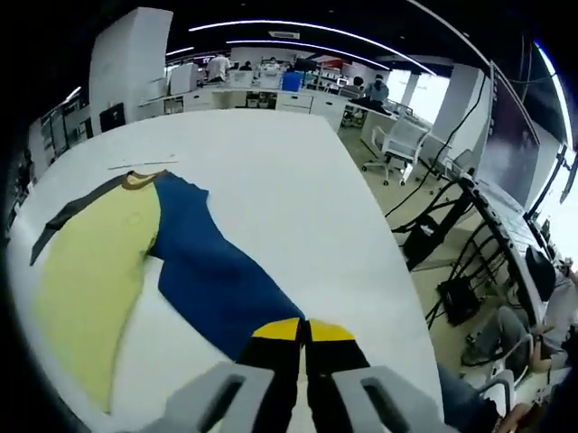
Any idea how far the point at 349,342 is from the broad white table located at 271,180?
about 1.1 ft
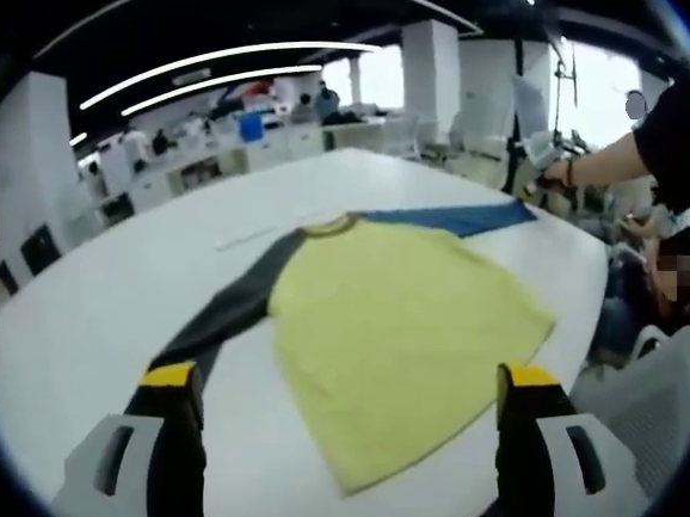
Any idea how far the point at 246,104 is from the yellow shirt located at 404,333?
about 21.1 ft
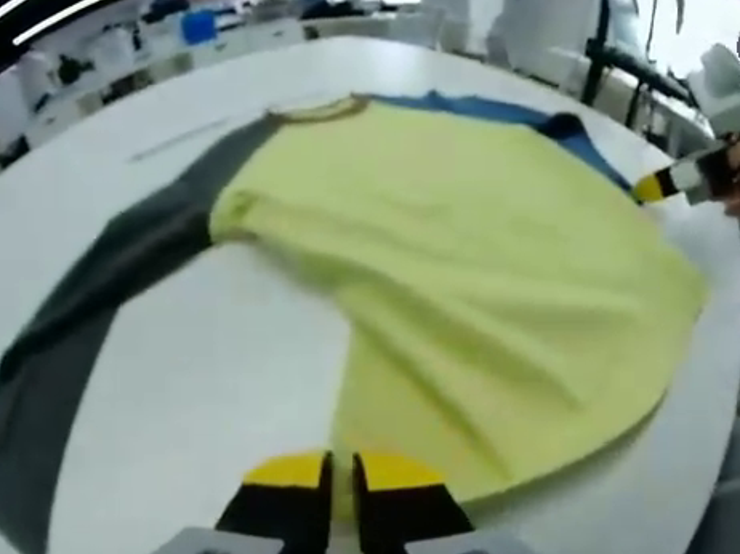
Any idea how far the garment located at 487,268 is from the point at 255,404?
about 0.5 ft
